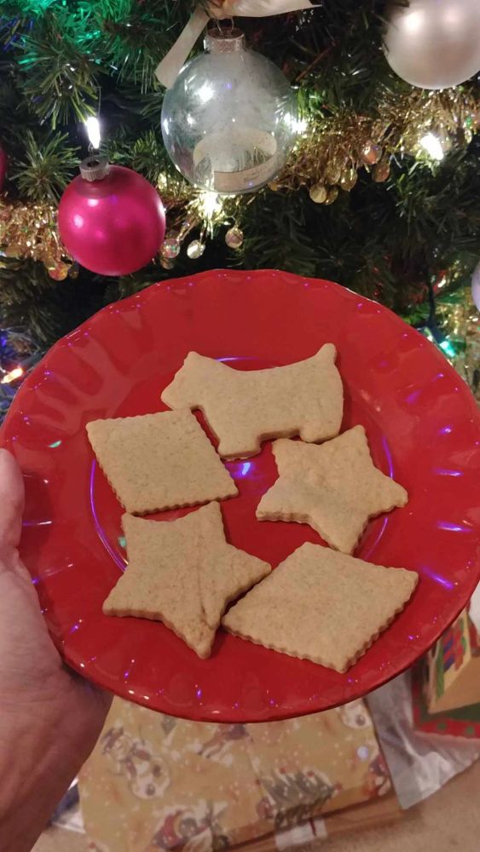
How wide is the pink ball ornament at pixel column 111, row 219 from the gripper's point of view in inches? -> 2.4
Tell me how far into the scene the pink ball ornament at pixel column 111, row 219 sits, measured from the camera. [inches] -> 21.0
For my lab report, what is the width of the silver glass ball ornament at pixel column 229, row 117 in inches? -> 3.0
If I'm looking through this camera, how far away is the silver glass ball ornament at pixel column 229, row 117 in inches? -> 20.9
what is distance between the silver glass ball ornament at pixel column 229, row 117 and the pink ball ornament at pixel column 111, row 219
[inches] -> 3.5
